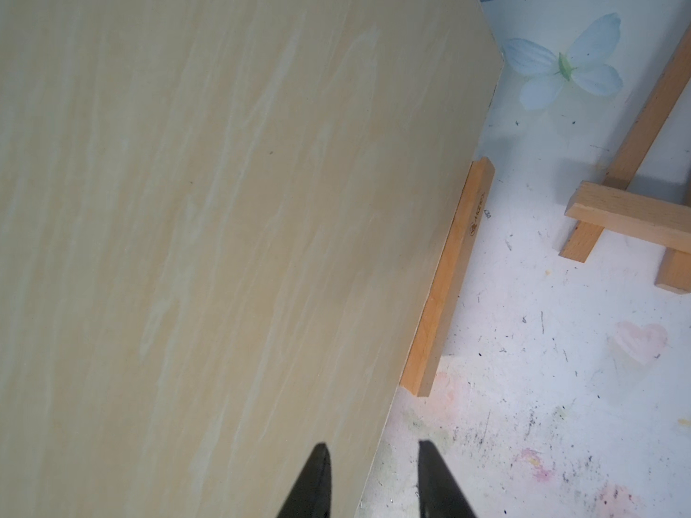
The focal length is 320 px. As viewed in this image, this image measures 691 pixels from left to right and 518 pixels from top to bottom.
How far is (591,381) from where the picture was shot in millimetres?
250

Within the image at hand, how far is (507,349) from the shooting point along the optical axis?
0.911 feet

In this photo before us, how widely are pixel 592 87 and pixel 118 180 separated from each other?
391 millimetres

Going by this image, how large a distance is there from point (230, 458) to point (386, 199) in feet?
0.514

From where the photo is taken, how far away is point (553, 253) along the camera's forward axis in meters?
0.281

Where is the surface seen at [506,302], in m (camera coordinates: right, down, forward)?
(0.152, 0.039, 0.286)

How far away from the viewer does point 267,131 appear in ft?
0.426

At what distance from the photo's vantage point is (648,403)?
233mm

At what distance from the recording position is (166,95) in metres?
0.102

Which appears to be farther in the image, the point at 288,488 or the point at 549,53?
the point at 549,53

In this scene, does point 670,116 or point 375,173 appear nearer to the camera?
point 375,173

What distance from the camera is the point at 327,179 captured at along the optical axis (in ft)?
0.527

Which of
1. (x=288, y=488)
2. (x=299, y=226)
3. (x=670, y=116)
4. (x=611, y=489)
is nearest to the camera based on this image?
(x=299, y=226)

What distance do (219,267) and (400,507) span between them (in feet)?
0.934

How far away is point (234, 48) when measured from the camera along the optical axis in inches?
4.48

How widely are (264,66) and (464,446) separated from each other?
30.5 cm

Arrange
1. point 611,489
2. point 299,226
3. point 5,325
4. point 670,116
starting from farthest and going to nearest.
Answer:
point 670,116 → point 611,489 → point 299,226 → point 5,325

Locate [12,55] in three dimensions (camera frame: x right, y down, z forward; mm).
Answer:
(-76, -43, 80)

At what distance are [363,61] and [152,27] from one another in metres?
0.097

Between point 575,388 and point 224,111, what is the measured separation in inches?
12.36

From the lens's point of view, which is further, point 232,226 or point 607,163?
point 607,163

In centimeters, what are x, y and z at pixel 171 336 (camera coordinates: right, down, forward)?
(-6.3, 2.7, 11.8)

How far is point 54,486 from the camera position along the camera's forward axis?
10.3cm
